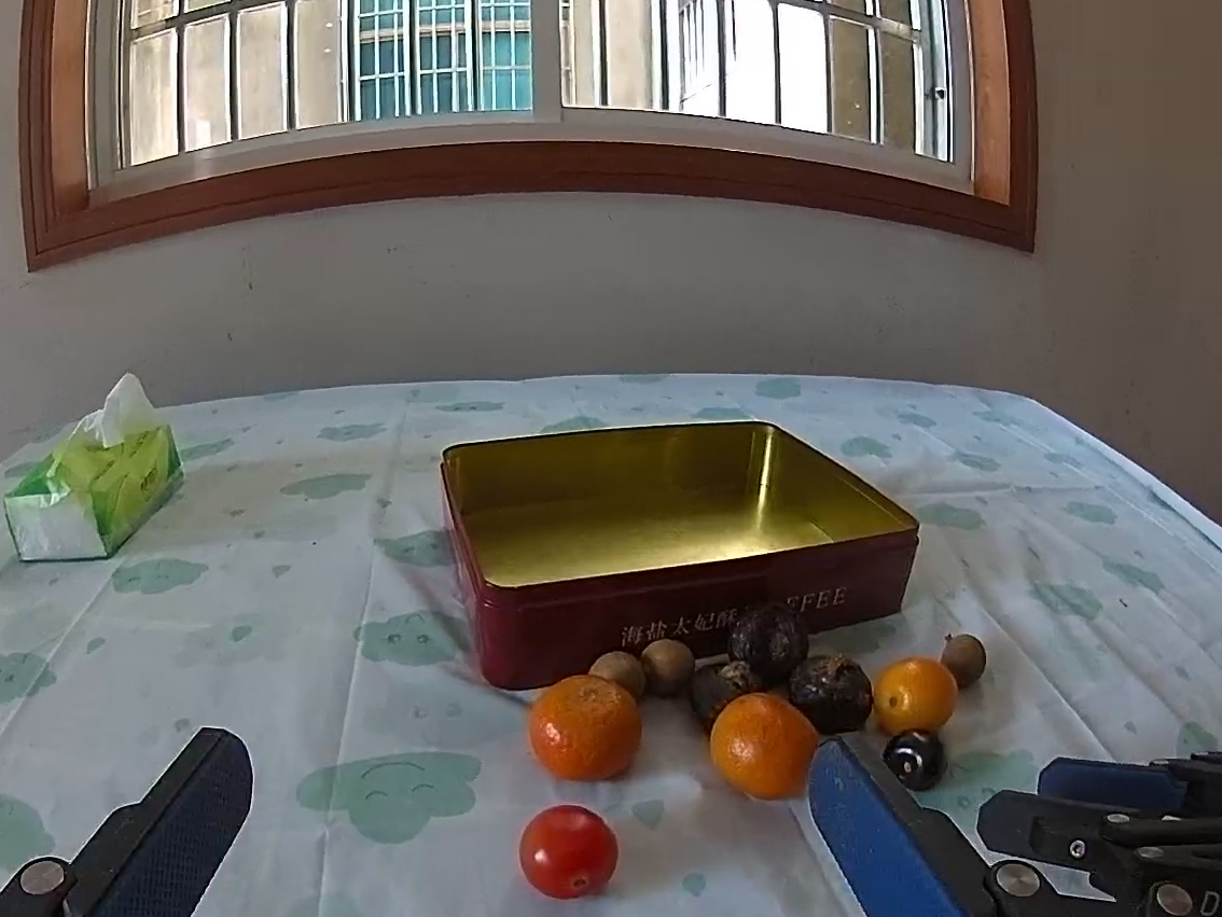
Prompt: Someone named the side of the red tomato at (565, 845) that the black fruit at (834, 694) is on and got it wrong. Which side did they name, right or left?
Response: left

Prompt: Is the black fruit at (834, 694)'s center x pixel coordinate less than the orange at (582, 727)'s?
Response: no

